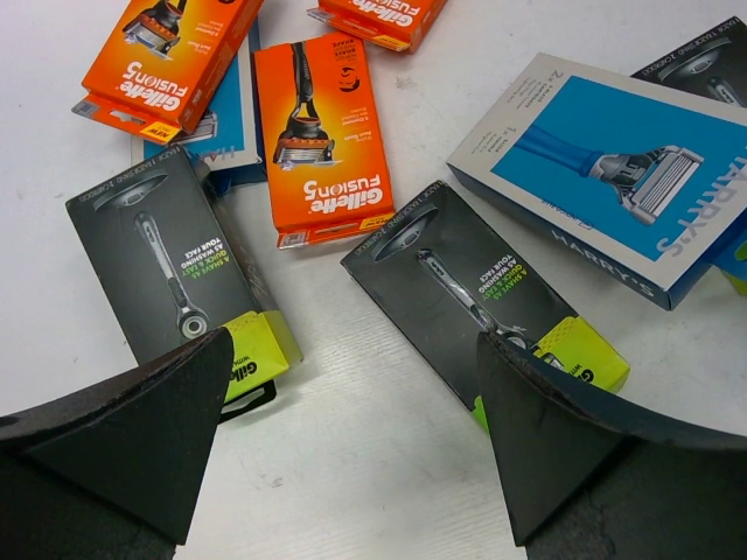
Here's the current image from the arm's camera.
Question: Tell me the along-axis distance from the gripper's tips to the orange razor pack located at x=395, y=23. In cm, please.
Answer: 34.6

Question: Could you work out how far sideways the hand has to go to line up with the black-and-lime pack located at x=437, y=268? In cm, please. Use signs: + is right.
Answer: +4.9

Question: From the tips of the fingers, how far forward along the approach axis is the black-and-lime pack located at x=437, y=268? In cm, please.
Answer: 13.0

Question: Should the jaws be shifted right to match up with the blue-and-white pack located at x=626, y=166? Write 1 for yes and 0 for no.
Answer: 1

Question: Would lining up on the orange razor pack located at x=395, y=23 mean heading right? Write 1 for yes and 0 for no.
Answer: 1

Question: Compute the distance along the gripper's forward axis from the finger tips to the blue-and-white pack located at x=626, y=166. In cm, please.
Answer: 15.9

